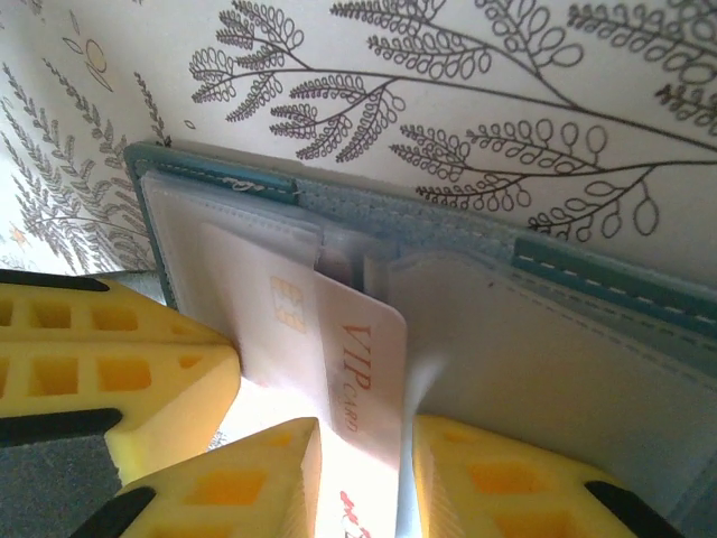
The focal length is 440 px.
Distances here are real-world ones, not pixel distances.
The segment joining the spot at x=215, y=395 and the spot at x=416, y=448 has a length of 5 centimeters.
When the spot at x=96, y=238 and the spot at x=416, y=448 are compared by camera distance, the farther is the spot at x=96, y=238.
Straight-line distance, the spot at x=18, y=413 to the spot at x=576, y=482: 9 centimeters.
From the lens, the spot at x=576, y=482 is about 6 centimeters away.
